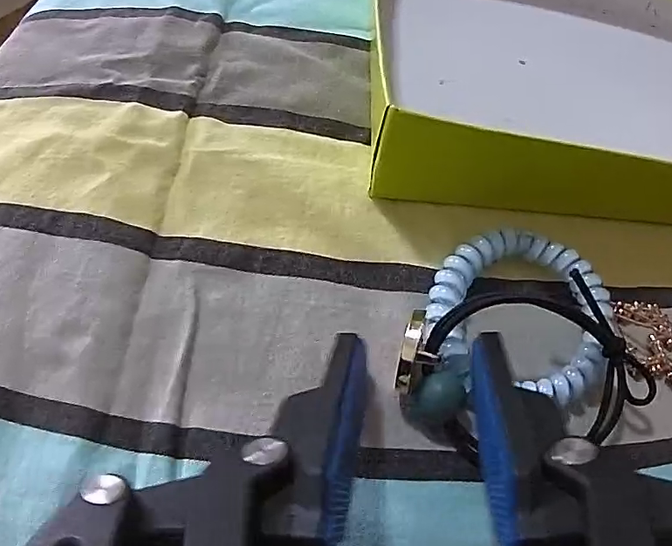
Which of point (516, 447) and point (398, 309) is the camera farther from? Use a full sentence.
When point (516, 447) and point (398, 309) are compared by camera distance, the farther is point (398, 309).
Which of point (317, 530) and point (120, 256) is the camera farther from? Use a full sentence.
When point (317, 530) and point (120, 256) are compared by camera distance, the farther is point (120, 256).
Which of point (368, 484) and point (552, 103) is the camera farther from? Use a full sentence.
When point (368, 484) and point (552, 103) are compared by camera distance, the farther is point (552, 103).
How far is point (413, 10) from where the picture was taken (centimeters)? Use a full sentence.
The camera is separated from point (413, 10) by 21.5 cm.
